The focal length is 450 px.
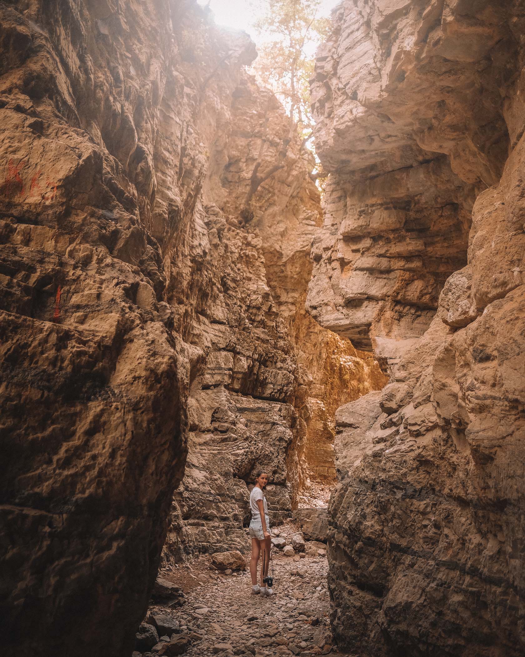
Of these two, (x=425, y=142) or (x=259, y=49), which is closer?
(x=425, y=142)

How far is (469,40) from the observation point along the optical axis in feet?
14.9

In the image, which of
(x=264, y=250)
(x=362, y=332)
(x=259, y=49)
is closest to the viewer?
(x=362, y=332)

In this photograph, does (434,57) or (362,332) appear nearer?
(434,57)

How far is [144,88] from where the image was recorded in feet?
26.3

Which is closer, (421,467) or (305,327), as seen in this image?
(421,467)

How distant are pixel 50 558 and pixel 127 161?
599cm

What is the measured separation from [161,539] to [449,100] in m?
5.97

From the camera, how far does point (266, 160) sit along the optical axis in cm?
1524

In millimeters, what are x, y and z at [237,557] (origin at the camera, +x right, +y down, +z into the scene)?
(-411, 3822, 7551)

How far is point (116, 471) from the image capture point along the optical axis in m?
2.99

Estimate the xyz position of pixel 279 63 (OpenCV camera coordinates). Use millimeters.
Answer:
(703, -10710, 18281)

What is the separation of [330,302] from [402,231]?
2.18m

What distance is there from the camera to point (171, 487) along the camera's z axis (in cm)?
357

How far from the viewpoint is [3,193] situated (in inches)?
132

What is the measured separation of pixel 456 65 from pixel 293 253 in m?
10.5

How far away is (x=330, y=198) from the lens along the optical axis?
1054 cm

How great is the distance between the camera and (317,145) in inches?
363

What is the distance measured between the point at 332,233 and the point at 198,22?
7.83 meters

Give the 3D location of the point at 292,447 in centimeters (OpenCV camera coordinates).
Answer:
(83, 332, 1255)

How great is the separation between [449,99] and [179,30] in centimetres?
905

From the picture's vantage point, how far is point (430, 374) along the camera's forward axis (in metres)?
4.97

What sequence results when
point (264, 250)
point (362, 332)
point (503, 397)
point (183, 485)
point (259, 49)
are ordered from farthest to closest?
1. point (259, 49)
2. point (264, 250)
3. point (362, 332)
4. point (183, 485)
5. point (503, 397)
